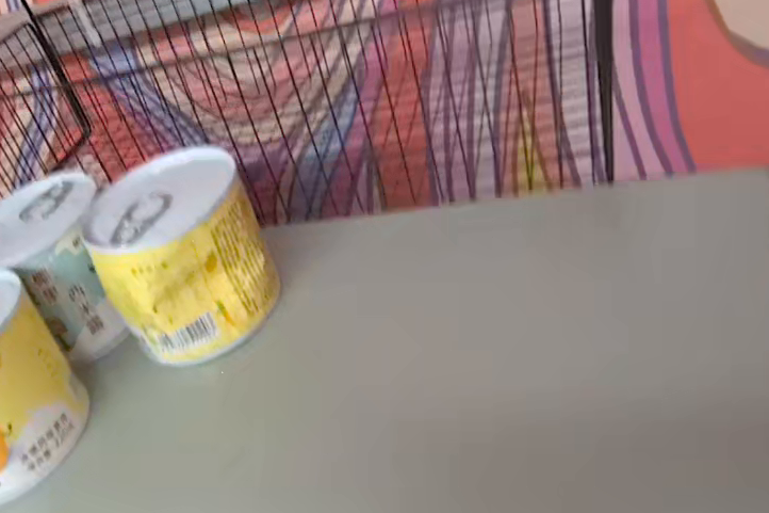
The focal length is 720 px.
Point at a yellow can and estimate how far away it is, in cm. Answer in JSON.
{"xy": [176, 243], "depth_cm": 29.2}
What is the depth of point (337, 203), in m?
0.582
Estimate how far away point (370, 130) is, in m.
0.535
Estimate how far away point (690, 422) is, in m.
0.216
